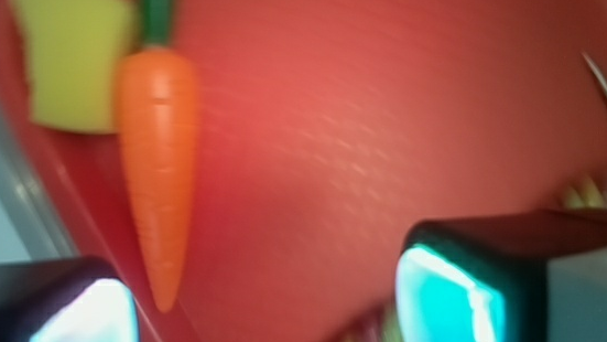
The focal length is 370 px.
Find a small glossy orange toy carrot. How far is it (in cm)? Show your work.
Position in the image: (156, 116)
Opposite edges: (119, 135), (196, 135)
Size in the image = 196 - 119 = 77 px
Real size ≈ 2.7 cm
Distance = focal length · real size / size in the image = 370 · 2.7 / 77 = 13.0 cm
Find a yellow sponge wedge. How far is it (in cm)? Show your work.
Position in the image: (78, 23)
Opposite edges: (25, 53), (129, 53)
Size in the image = 129 - 25 = 104 px
Real size ≈ 3.4 cm
Distance = focal length · real size / size in the image = 370 · 3.4 / 104 = 12.1 cm
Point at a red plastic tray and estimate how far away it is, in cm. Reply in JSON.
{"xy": [385, 34], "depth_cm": 15.6}
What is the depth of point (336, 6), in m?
0.155
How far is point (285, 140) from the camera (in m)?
0.149
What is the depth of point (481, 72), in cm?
15.9
